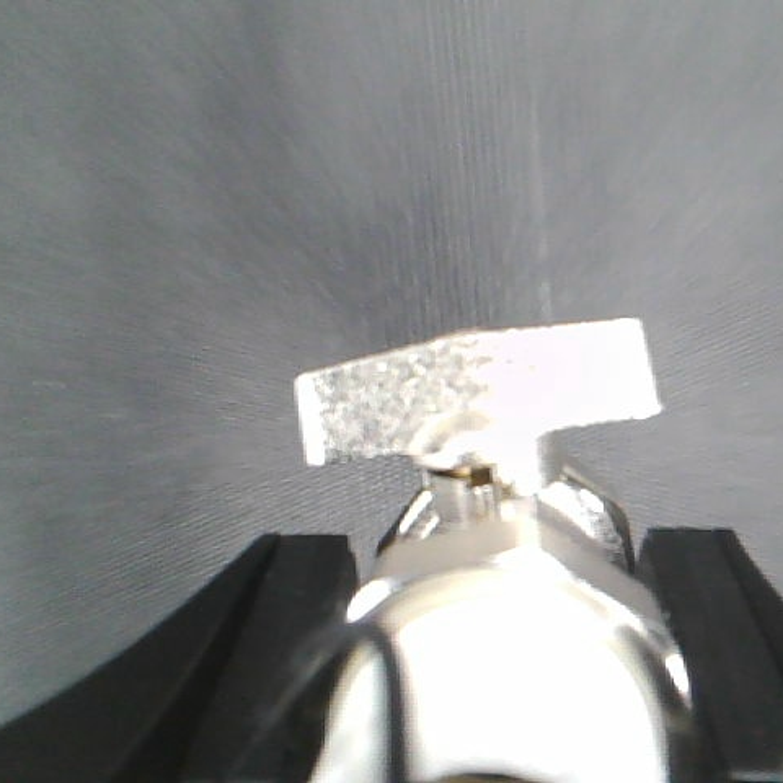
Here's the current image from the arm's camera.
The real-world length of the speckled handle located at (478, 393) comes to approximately 51 mm.
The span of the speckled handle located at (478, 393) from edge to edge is 13 mm.
